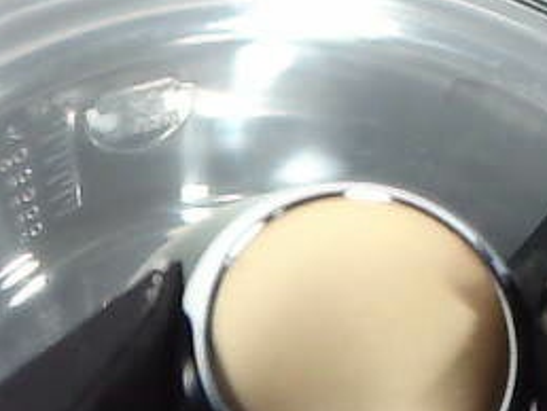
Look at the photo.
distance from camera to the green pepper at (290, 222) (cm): not visible
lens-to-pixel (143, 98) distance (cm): 22.9
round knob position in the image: (357, 348)
